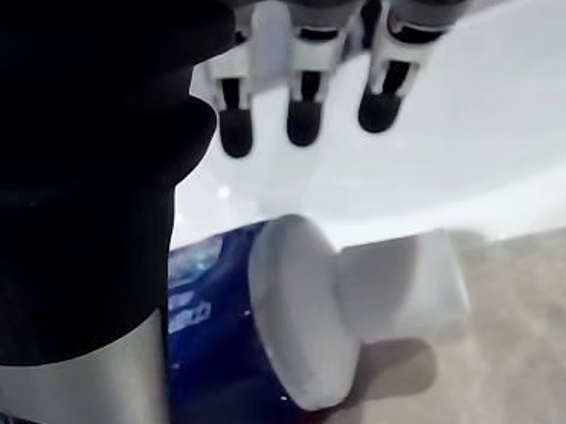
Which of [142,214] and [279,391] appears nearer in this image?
[142,214]

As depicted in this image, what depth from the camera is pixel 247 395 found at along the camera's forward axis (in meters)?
0.097

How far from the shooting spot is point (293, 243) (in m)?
0.096

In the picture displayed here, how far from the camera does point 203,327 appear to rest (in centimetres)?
10.0

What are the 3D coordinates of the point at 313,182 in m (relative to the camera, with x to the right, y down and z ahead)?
(0.028, -0.028, 0.426)

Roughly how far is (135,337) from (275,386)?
3.1 cm

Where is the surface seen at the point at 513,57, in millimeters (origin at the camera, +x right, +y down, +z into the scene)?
(180, -121, 357)

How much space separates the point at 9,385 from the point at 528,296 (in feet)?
0.299

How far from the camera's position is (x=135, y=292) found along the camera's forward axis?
0.232 ft

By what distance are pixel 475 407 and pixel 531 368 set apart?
0.039 ft

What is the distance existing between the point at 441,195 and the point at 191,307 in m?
0.321

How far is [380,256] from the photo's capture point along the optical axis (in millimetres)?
104

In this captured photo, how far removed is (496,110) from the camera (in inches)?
14.42

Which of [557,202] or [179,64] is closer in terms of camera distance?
[179,64]

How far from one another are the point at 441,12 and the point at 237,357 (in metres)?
0.079

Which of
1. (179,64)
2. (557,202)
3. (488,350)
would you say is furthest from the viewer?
(557,202)

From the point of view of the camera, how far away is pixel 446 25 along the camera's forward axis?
0.320 ft

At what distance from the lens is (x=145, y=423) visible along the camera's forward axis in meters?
0.078

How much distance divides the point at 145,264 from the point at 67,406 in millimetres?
25

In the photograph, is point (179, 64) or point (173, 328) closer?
point (179, 64)

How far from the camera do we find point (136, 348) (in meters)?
0.074

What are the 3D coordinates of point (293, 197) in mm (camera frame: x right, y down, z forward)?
(10, -14, 434)

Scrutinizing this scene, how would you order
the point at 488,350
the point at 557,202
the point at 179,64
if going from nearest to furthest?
the point at 179,64 < the point at 488,350 < the point at 557,202
